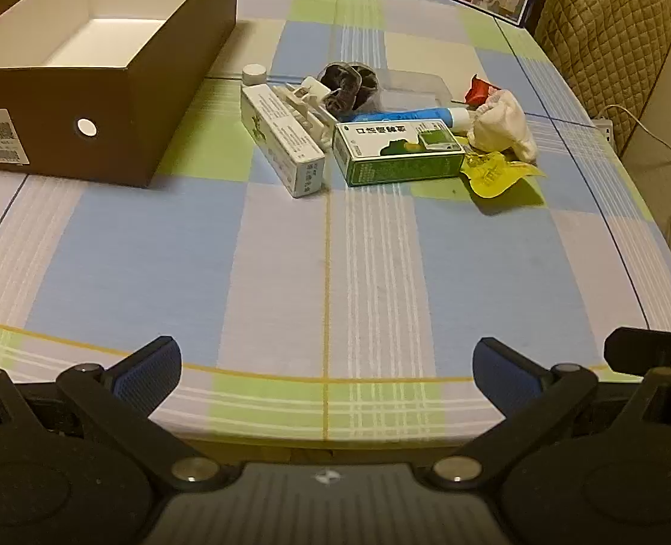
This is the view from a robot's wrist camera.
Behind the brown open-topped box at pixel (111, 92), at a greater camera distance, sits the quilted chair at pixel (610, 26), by 47 centimetres.
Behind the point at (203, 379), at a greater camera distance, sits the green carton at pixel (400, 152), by 11 centimetres.
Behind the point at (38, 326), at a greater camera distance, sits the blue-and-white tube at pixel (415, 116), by 18 centimetres.
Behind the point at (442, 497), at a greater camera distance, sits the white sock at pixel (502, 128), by 35 centimetres.
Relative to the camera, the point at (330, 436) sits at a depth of 26 centimetres.
